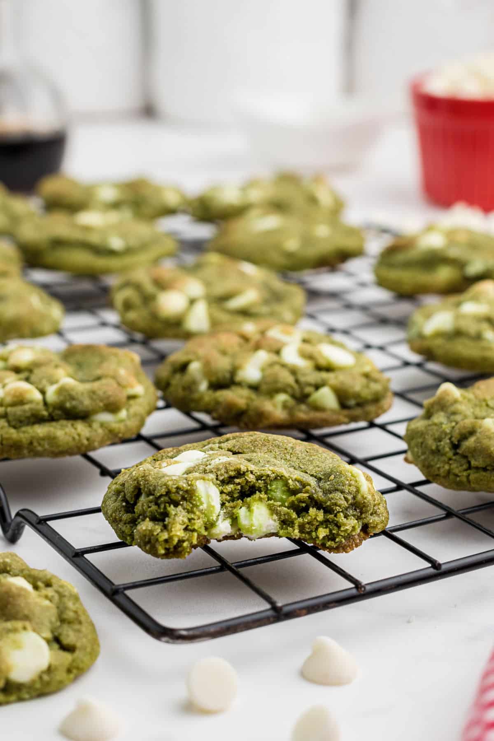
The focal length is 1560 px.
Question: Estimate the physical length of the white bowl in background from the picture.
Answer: about 3.2 inches

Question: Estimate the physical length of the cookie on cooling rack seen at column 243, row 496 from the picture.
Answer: about 2.8 inches

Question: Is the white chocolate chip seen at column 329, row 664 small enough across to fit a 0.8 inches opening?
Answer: yes

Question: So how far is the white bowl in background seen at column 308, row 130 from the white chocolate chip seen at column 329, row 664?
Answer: about 22.4 inches

